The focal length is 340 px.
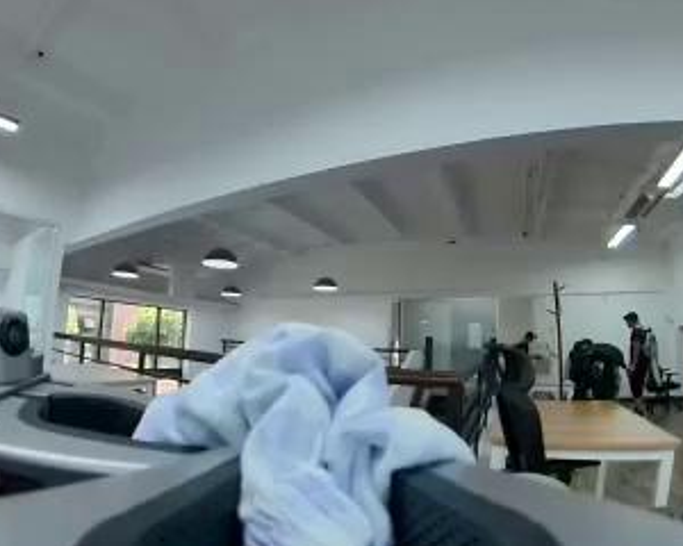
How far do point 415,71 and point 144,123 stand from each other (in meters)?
2.850

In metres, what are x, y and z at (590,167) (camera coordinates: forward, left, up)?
(3.852, -3.227, 1.390)

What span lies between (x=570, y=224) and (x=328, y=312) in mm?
4546

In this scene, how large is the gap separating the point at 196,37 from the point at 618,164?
4.921 meters

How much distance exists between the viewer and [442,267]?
591.8cm

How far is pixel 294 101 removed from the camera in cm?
223.7

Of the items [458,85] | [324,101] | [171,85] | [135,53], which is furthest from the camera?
[171,85]

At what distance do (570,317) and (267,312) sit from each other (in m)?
5.390

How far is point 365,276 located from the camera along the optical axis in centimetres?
617.8

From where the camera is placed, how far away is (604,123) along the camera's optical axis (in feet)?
4.326

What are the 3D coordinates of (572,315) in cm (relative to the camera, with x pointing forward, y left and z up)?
(515.6, -387.3, -67.8)

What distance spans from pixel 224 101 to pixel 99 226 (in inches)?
78.37

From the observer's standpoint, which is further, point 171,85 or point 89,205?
point 89,205

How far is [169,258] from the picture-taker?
5.482 m

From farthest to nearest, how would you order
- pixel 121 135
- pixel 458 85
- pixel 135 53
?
pixel 121 135 → pixel 135 53 → pixel 458 85

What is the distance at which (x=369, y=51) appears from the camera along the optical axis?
203.5 cm

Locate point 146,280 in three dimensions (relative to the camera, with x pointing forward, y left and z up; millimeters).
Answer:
(5515, 3387, -121)

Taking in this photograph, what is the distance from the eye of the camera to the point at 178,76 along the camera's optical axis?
9.440ft

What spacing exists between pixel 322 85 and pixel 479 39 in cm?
102.4

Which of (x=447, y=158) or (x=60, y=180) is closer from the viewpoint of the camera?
(x=447, y=158)

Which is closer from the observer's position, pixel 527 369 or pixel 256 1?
pixel 527 369

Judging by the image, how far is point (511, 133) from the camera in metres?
1.522

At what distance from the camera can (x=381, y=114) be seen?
1.891m
